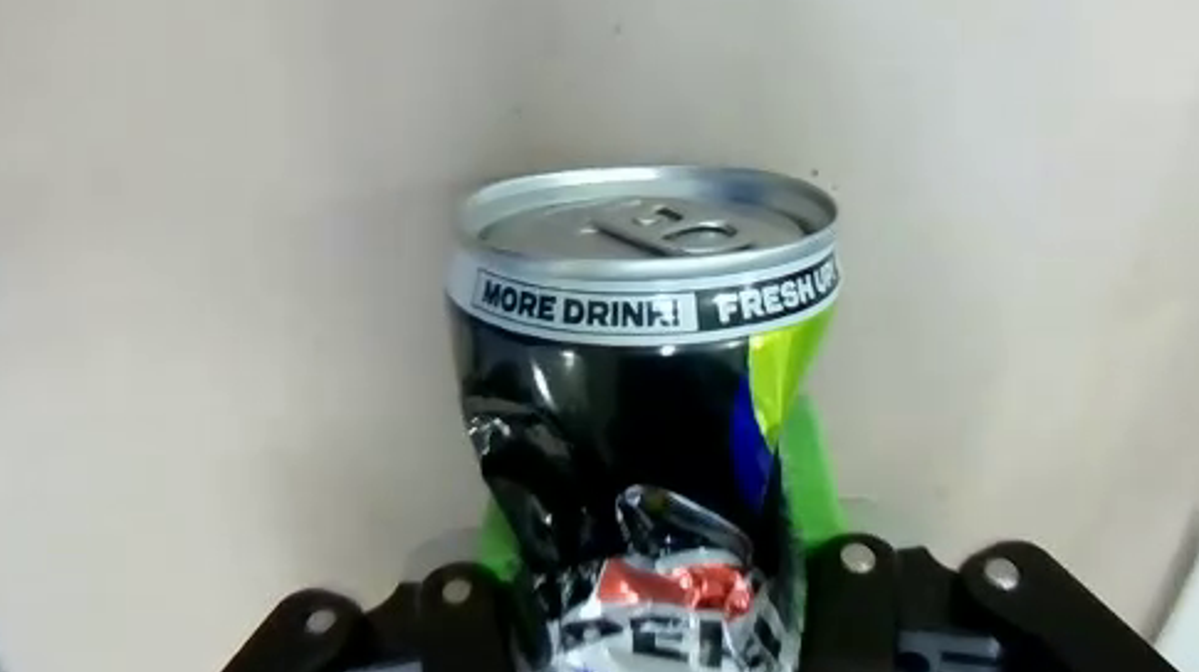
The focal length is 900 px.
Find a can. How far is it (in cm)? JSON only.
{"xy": [636, 310], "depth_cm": 10.3}
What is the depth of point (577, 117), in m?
0.159
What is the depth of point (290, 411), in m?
0.177
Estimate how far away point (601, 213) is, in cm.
12.0
